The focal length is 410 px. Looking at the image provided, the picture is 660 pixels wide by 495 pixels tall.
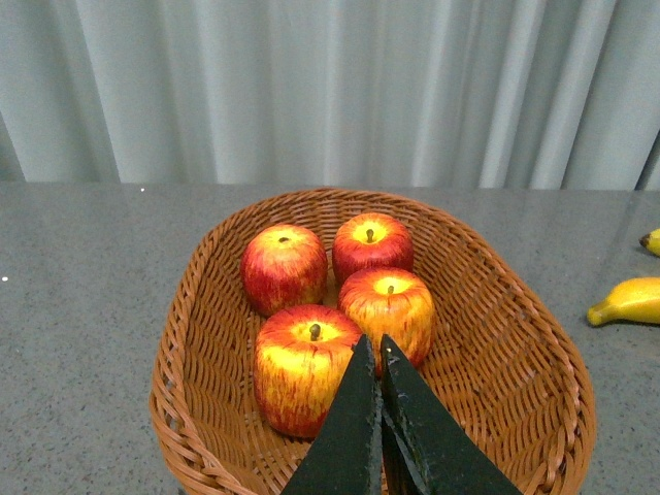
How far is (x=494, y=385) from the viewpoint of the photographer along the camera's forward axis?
26.4 centimetres

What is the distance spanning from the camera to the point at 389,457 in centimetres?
7.8

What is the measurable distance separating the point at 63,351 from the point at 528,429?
333mm

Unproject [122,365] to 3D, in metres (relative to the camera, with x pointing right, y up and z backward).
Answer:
(-0.157, -0.085, -0.308)

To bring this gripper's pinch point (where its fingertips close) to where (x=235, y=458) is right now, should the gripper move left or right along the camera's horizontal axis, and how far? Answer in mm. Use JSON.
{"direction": "left", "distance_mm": 58}

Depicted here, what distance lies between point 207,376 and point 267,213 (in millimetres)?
192

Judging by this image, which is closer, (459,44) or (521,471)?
(521,471)

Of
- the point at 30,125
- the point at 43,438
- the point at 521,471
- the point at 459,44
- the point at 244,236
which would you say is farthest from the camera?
the point at 30,125

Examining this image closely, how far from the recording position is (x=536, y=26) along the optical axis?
0.52 meters

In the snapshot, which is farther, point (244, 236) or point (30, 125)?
point (30, 125)

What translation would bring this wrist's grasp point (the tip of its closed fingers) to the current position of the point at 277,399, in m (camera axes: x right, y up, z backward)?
(-0.037, -0.057, -0.119)

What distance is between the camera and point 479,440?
0.797 ft

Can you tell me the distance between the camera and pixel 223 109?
58.1 cm

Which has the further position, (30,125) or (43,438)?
(30,125)

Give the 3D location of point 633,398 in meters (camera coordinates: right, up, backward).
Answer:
(0.214, -0.102, -0.287)

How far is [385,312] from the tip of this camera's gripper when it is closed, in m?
0.16

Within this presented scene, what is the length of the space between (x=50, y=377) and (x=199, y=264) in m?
0.13

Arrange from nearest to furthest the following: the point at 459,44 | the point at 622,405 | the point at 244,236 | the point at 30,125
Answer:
1. the point at 622,405
2. the point at 244,236
3. the point at 459,44
4. the point at 30,125

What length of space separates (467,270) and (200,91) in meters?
0.46

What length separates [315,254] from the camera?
32.4 centimetres

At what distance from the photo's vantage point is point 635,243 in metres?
0.49

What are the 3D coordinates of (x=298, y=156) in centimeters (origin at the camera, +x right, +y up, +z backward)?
(-5.0, 15.5, -65.7)

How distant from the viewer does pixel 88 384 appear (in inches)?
11.51

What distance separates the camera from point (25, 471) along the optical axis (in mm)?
237

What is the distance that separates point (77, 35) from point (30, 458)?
53.9cm

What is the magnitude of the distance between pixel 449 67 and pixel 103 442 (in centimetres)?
56.1

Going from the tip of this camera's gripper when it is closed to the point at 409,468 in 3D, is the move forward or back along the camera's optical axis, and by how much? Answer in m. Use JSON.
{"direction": "back", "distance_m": 0.035}
